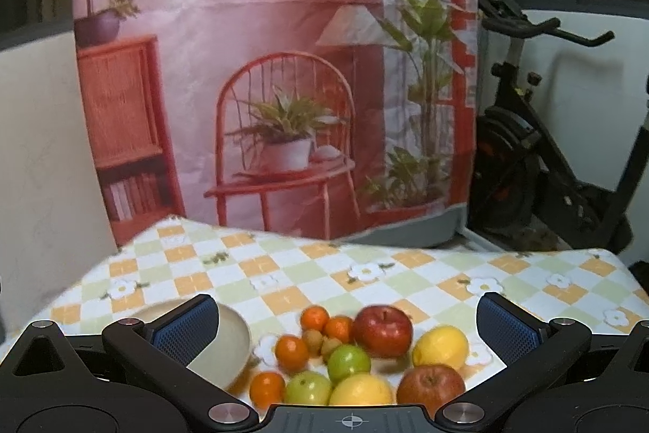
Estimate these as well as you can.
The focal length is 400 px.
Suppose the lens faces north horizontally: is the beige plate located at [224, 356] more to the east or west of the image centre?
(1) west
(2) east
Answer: 1
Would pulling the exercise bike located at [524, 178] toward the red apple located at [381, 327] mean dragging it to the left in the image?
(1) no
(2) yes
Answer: 2
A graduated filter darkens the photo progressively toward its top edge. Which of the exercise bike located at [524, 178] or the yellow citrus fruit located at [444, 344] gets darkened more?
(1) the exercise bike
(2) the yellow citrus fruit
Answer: 1
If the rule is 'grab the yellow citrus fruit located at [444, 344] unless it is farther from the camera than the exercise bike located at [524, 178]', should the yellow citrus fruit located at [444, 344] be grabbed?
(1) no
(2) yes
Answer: 2
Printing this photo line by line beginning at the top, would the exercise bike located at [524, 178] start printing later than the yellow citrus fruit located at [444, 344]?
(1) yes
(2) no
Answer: 2
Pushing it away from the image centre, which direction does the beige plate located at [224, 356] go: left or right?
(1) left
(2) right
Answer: 1
